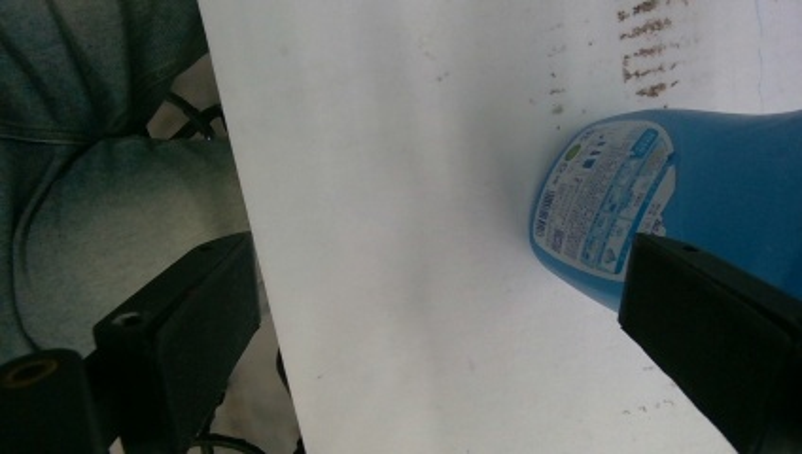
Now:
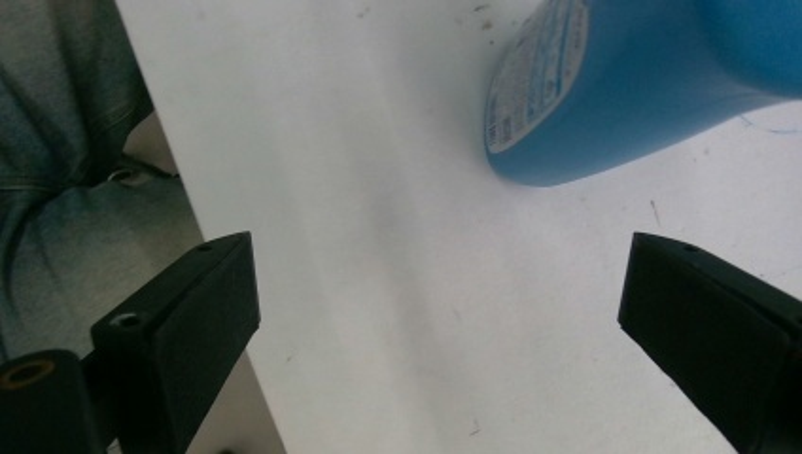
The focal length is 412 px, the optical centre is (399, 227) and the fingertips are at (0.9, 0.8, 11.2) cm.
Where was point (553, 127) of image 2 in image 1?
[605, 288]
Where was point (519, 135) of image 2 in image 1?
[569, 260]
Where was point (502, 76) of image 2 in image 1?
[562, 179]
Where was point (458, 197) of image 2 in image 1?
[495, 267]
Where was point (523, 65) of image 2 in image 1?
[587, 196]
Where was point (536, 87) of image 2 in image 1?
[596, 239]
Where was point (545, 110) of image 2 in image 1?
[601, 272]
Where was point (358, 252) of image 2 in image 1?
[392, 299]
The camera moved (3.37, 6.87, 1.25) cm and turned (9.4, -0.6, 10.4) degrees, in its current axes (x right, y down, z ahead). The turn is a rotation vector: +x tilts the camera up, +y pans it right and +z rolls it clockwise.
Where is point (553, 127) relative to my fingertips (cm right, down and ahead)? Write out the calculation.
In image 1: (605, 288)
Lens distortion: small
Without the rotation = (605, 288) rotated by (-9.4, 0.6, -10.4) degrees = (631, 319)
Shift in y = 319 − 127 = 192 px
Pixels from centre = 319 − 227 = 92 px
Depth = (focal length × move down − pixels from centre × move ahead) ÷ shift = (412 × 6.87 − 92 × 1.25) ÷ 192 = (2830.44 − 115) ÷ 192 = 2715.44 ÷ 192 = 14.1 cm
Right of the camera = (x − centre x) × depth ÷ focal length = (553 − 399) × 14.1 ÷ 412 = 5.3 cm
Down from the camera = (y − centre y) × depth ÷ focal length = (127 − 227) × 14.1 ÷ 412 = -3.4 cm
From the fingertips = (right, down, depth) − fingertips = (5.3, -3.4, 14.1) − (0.9, 0.8, 11.2) = (4.4, -4.2, 2.9) cm
Is that point where the fingertips would close? no
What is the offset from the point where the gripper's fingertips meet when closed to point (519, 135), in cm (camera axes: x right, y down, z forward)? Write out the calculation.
In image 1: (569, 260)
Lens distortion: small
Without the rotation = (569, 260) rotated by (-9.4, 0.6, -10.4) degrees = (587, 297)
Shift in y = 297 − 135 = 162 px
Pixels from centre = 297 − 227 = 70 px
Depth = (focal length × move down − pixels from centre × move ahead) ÷ shift = (412 × 6.87 − 70 × 1.25) ÷ 162 = (2830.44 − 87.5) ÷ 162 = 2742.94 ÷ 162 = 16.9 cm
Right of the camera = (x − centre x) × depth ÷ focal length = (519 − 399) × 16.9 ÷ 412 = 4.9 cm
Down from the camera = (y − centre y) × depth ÷ focal length = (135 − 227) × 16.9 ÷ 412 = -3.8 cm
From the fingertips = (right, down, depth) − fingertips = (4.9, -3.8, 16.9) − (0.9, 0.8, 11.2) = (4.0, -4.6, 5.7) cm
Is that point where the fingertips would close? no
